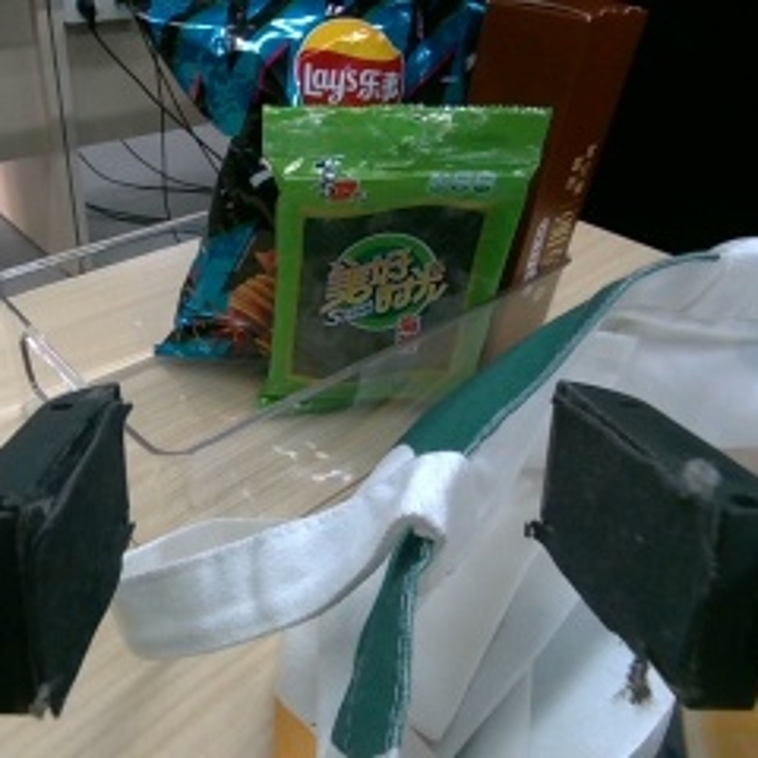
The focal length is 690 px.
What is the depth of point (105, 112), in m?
1.584
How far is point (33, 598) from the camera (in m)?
0.068
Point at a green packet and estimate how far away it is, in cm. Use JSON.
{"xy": [402, 178], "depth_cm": 27.8}
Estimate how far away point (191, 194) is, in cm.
214.2
